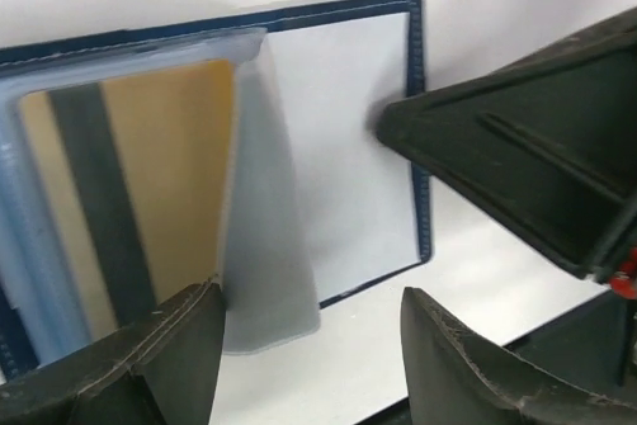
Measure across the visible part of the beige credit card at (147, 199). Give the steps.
Actual size ~ 4.8 cm
Edges: (54, 217), (227, 185)
Apparent size = sqrt((227 - 54)**2 + (217 - 185)**2) = 176 px
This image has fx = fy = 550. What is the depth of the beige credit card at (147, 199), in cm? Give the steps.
Depth = focal length * actual size / apparent size = 550 * 4.8 / 176 = 15.0 cm
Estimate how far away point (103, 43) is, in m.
0.143
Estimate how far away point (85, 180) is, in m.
0.147
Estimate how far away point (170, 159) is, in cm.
15.4
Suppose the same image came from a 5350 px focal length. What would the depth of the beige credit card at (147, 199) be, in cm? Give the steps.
Depth = focal length * actual size / apparent size = 5350 * 4.8 / 176 = 145.9 cm
